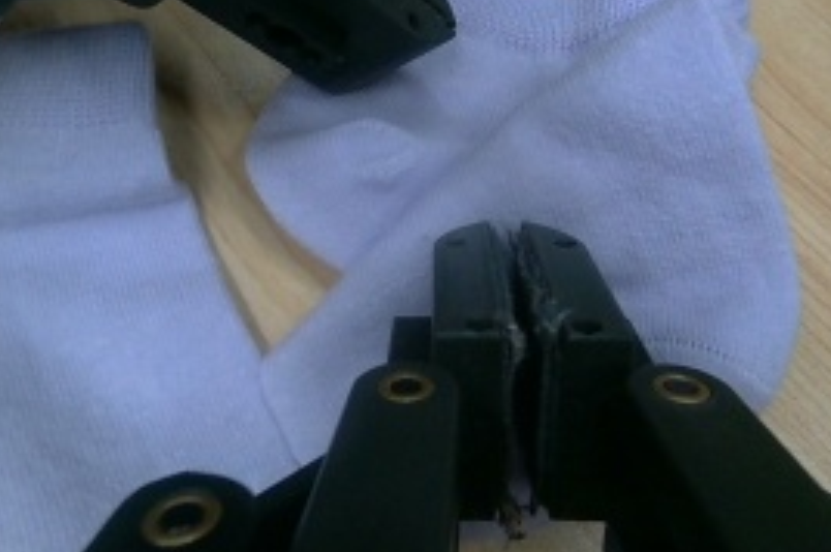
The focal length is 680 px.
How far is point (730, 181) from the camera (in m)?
0.092
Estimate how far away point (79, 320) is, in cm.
10.6
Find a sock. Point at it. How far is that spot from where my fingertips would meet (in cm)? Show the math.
Where the fingertips would meet: at (489, 293), depth ≈ 11.2 cm
Sock: at (565, 122), depth ≈ 9.7 cm
Forward = object depth - fingertip depth = 9.7 - 11.2 = -1.5 cm
Right of the fingertips ≈ 1.0 cm
Down from the fingertips ≈ -2.5 cm
Straight-line distance = √(forward² + right² + down²) = √((-1.5)² + 1.0² + (-2.5)²) = 3.1 cm
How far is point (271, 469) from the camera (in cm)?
9.7
